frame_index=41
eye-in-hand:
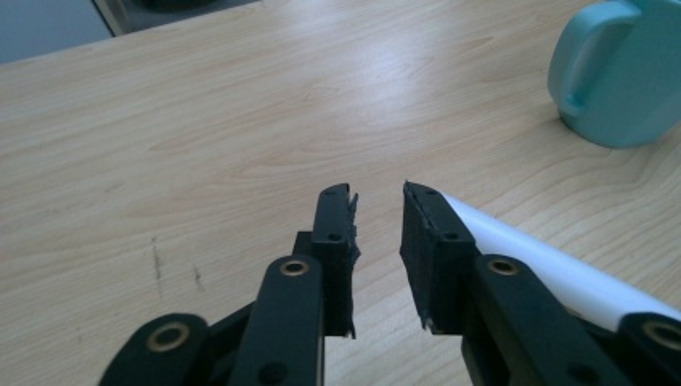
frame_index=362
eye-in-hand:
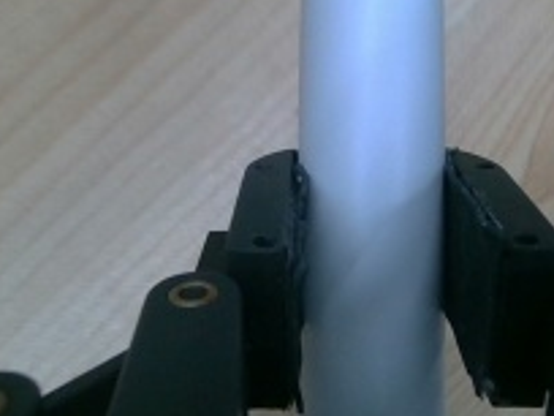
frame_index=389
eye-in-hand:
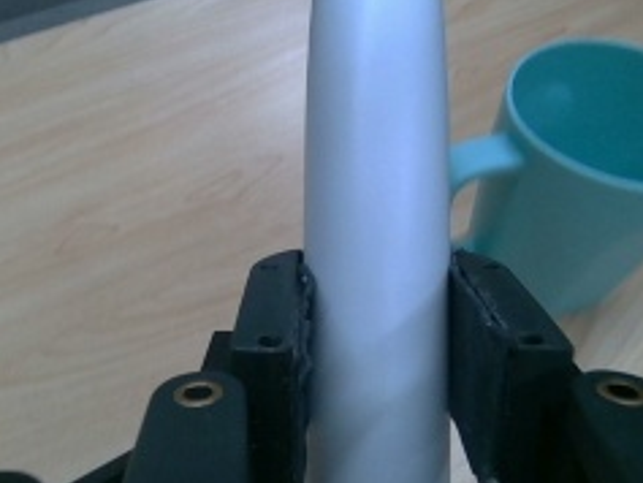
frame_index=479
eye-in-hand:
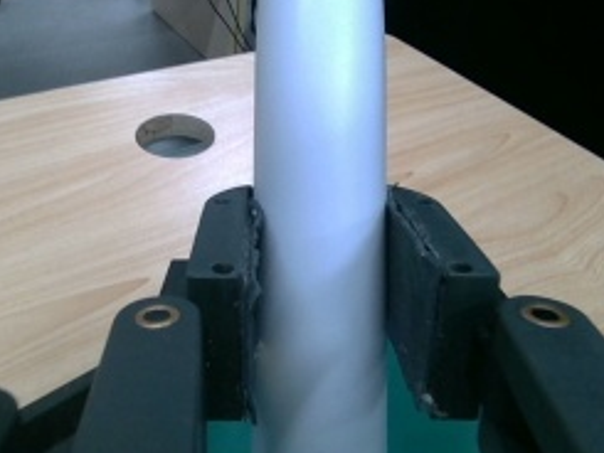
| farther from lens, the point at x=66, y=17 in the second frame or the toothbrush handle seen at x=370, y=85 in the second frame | point at x=66, y=17 in the second frame |
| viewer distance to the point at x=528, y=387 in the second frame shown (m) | 0.080 |
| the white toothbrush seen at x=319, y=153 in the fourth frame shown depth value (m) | 0.093 |
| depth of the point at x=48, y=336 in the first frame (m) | 0.181 |
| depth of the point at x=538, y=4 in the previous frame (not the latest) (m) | 0.451 |
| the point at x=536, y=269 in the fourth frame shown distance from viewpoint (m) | 0.285 |
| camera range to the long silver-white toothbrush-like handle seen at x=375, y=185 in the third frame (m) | 0.094 |
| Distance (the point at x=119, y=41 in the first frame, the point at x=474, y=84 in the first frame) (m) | 0.348 |
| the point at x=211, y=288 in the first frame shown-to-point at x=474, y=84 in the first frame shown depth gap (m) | 0.104 |
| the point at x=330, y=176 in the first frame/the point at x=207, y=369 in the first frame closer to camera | point at x=207, y=369 in the first frame |
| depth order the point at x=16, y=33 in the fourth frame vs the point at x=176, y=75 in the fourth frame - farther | point at x=16, y=33 in the fourth frame |
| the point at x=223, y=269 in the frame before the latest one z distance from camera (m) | 0.288 |
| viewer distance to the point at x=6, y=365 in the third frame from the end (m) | 0.165 |
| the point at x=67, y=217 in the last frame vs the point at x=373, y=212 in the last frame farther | point at x=67, y=217 in the last frame |
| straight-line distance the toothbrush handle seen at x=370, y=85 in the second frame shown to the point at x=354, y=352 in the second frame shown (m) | 0.042 |
